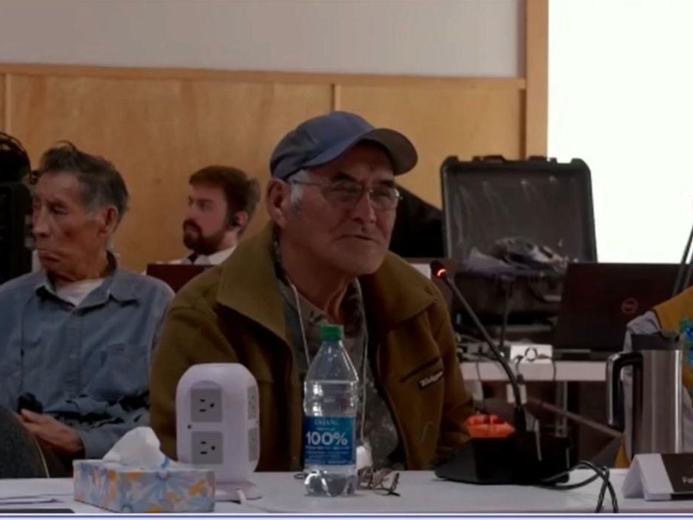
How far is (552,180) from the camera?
10.9 metres

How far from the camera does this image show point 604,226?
13.8 metres

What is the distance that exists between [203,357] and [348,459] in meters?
0.93

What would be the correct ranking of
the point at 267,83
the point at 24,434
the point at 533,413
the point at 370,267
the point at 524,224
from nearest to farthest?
the point at 24,434
the point at 370,267
the point at 533,413
the point at 524,224
the point at 267,83

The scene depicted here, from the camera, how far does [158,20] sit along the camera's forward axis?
43.1 ft

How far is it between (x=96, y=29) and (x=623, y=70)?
2576mm

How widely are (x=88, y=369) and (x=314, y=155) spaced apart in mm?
1561

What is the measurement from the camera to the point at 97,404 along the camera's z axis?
6.14 metres

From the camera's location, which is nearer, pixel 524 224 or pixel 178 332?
pixel 178 332

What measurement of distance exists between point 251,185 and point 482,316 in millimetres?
2506

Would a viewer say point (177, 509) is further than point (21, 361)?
No

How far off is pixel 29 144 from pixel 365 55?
5.38 feet

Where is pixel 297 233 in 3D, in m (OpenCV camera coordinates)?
(-0.08, -0.04, 4.82)

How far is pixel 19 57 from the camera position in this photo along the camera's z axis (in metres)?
13.0

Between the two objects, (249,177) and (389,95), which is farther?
(389,95)

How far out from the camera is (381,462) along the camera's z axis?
4.73 metres

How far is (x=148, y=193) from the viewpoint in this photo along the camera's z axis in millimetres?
13172

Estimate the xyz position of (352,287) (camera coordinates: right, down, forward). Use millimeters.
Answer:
(10, 46, 4950)

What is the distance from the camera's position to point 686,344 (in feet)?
15.5

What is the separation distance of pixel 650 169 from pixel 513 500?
10569 millimetres

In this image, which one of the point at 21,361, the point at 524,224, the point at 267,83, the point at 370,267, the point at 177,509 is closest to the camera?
the point at 177,509

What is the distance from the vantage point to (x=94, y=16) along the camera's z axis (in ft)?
42.7

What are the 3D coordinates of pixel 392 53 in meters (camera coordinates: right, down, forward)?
(0.21, -0.95, 13.58)
